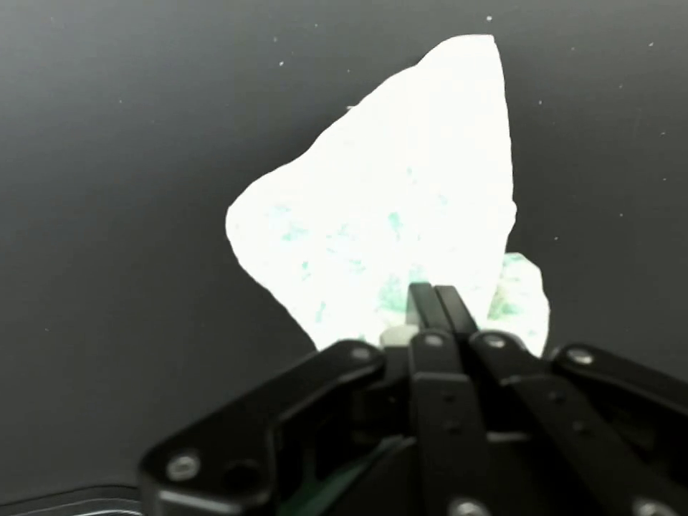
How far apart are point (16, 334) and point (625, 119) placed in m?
0.426

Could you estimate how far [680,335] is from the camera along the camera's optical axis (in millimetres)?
409

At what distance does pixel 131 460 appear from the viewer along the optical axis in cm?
41.7

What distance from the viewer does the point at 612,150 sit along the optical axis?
0.340 metres

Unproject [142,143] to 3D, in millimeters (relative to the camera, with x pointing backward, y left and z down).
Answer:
(-314, 121, -68)

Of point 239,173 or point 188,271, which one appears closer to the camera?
point 239,173

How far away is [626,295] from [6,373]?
0.451 meters

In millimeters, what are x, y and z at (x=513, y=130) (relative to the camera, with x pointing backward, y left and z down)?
(-329, -106, -79)

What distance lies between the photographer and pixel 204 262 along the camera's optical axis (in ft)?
1.148

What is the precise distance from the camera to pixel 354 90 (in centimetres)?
31.1

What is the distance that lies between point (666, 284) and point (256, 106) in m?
0.317

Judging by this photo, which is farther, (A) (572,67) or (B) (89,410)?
(B) (89,410)

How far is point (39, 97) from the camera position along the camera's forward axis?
0.298 m

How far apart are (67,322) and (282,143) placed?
19.5 centimetres

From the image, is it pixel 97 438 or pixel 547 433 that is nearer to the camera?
pixel 547 433

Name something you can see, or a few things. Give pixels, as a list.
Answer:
- cloth (395, 185)

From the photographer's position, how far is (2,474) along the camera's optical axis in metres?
0.411

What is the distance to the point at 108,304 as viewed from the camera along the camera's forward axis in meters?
0.357
